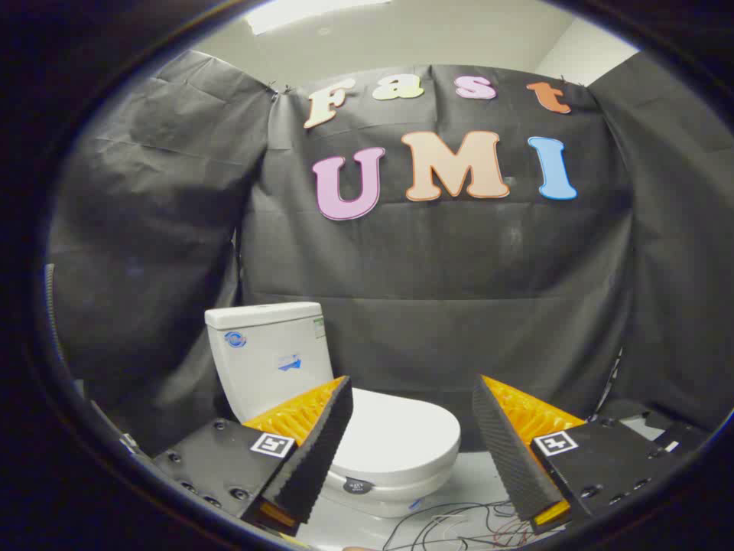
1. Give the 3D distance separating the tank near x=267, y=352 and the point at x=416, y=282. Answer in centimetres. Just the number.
50
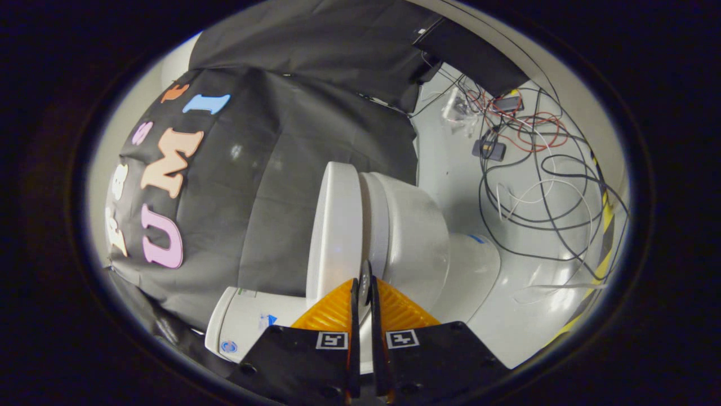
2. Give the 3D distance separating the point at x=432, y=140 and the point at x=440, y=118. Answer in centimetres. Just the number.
11
